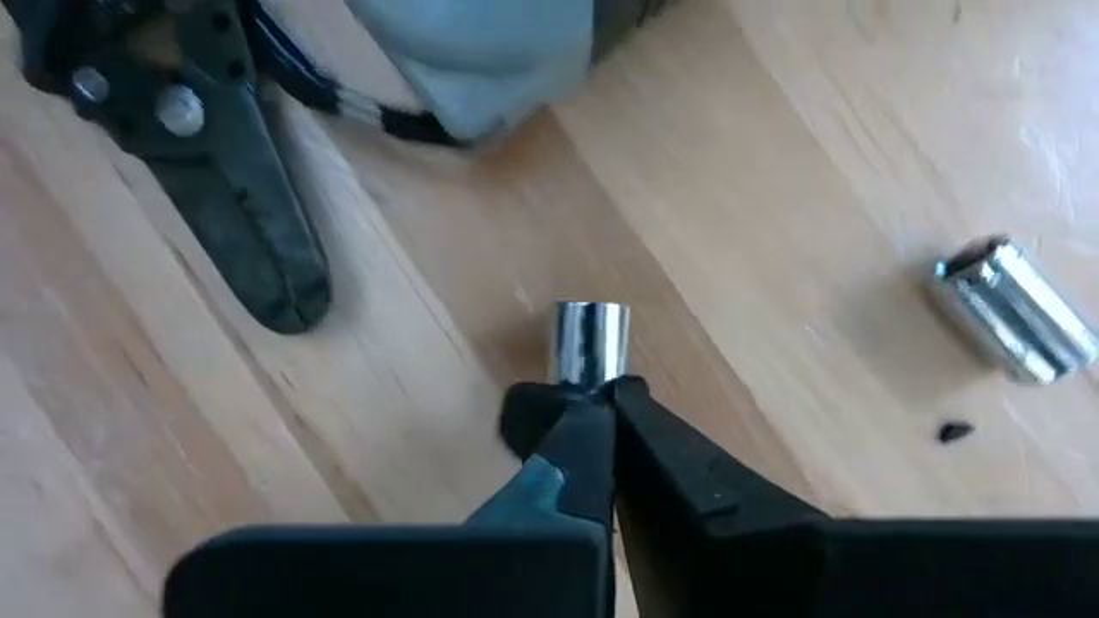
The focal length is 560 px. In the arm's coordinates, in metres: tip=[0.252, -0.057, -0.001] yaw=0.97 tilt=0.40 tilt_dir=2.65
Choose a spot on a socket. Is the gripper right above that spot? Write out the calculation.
Socket: pixel (589, 340)
Spot straight below the gripper: (611, 399)
Gap right in the picture: about -0.005 m
Gap up in the picture: about 0.012 m
Picture right, in the arm's axes = (cos(yaw), sin(yaw)) = (cos(0.97), sin(0.97)) = (0.565, 0.825)
Picture up, in the arm's axes = (-sin(yaw), cos(yaw)) = (-0.825, 0.565)
Move = gap right * picture right + gap up * picture up = -0.005 * (0.565, 0.825) + 0.012 * (-0.825, 0.565) = (-0.013, 0.003) m
Goal = tip + move = (0.252, -0.057) + (-0.013, 0.003) = (0.239, -0.054) m
Distance to move = sqrt((-0.013)^2 + 0.003^2) = 0.013 m
Lined up (within 0.02 m)? 0.013 < 0.02, so yes
